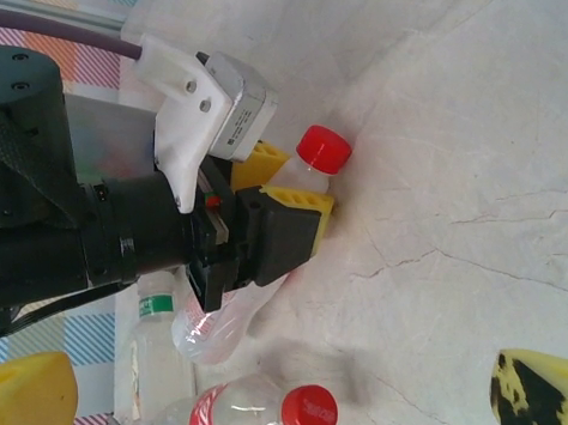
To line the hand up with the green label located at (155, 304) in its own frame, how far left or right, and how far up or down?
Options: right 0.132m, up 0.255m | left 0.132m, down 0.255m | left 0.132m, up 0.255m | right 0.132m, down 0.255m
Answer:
left 0.132m, down 0.255m
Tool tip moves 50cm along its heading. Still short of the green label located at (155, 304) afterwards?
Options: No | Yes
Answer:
No
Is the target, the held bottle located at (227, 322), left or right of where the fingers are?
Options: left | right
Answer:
left
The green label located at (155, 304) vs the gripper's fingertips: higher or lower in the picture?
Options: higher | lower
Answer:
higher
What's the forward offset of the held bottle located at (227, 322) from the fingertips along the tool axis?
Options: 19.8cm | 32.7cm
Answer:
19.8cm
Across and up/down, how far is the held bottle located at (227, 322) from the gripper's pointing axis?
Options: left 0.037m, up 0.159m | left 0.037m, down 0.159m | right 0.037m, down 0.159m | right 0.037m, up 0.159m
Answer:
left 0.037m, down 0.159m
